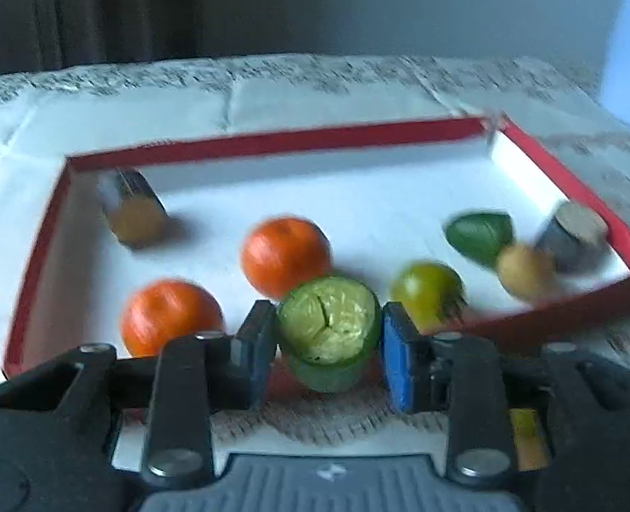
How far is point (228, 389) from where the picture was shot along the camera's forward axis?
0.102 meters

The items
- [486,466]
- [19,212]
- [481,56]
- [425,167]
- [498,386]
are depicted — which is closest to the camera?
[486,466]

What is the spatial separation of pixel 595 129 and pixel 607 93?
8.6cm

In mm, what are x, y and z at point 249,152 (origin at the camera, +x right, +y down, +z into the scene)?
(-44, -69, 345)

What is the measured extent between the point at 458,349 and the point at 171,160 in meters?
0.275

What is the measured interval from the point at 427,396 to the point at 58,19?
94.7 centimetres

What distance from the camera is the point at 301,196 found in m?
0.339

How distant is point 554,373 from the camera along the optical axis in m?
0.087

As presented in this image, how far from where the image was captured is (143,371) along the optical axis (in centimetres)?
10.1

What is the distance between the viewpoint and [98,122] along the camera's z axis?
0.433 metres

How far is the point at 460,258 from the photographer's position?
29.5cm

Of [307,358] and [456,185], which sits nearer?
[307,358]

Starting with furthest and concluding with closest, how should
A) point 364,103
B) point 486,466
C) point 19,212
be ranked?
point 364,103, point 19,212, point 486,466

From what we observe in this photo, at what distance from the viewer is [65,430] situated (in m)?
0.069

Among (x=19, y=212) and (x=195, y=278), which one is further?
(x=19, y=212)

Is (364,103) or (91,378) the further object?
(364,103)

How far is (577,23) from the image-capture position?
3.142 ft

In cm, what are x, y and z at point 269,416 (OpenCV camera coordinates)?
(-1.9, 6.7, 21.0)

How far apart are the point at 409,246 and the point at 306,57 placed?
377 millimetres

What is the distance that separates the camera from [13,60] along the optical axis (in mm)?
714

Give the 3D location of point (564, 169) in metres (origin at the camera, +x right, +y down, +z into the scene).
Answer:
(0.163, -0.053, 0.311)

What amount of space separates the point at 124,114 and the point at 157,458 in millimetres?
438

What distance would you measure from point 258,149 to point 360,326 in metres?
0.231
